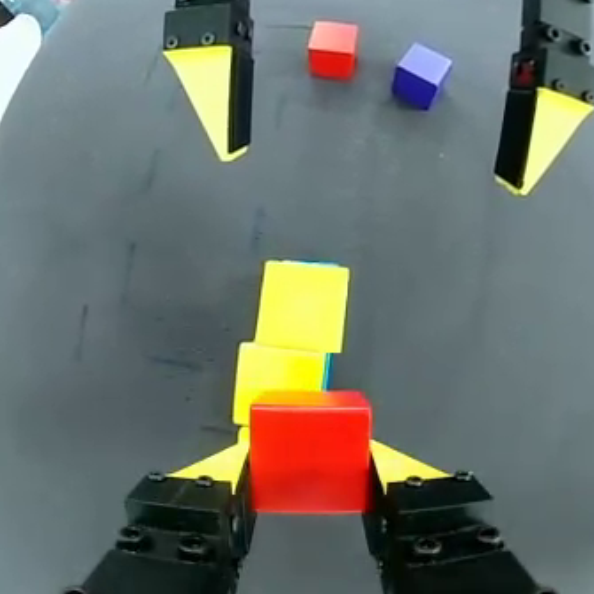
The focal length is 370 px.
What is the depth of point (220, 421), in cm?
21.9
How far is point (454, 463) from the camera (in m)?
0.208
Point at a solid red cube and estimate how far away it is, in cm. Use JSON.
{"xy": [309, 433], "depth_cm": 9.4}
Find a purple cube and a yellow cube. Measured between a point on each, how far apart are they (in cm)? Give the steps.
Purple cube: at (422, 70), depth ≈ 20.1 cm
Yellow cube: at (300, 295), depth ≈ 13.5 cm
Difference in the image plane ≈ 16.8 cm
Depth difference = 20.1 - 13.5 = 6.6 cm
Distance = √(difference in the image plane² + depth difference²) = √(16.8² + 6.6²) = 18.0 cm
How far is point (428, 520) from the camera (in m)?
0.067
